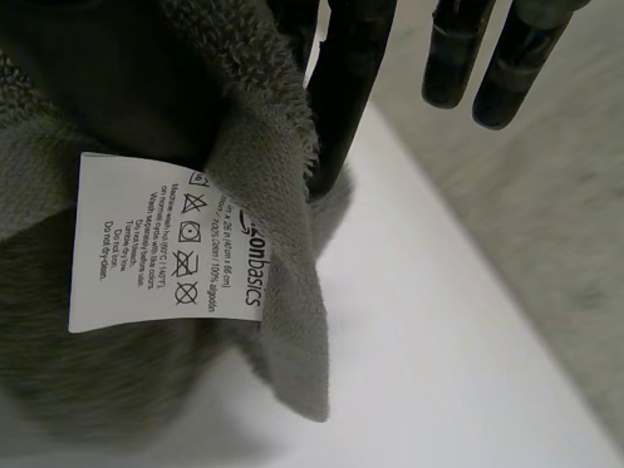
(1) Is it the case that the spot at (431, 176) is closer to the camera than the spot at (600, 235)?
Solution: no
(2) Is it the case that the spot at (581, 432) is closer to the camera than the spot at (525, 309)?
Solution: yes
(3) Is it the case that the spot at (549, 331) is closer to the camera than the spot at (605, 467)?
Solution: no
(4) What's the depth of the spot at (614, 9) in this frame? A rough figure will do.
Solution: Somewhere near 556 mm.
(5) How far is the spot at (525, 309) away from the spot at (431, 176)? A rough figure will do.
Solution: Somewhere around 208 mm.
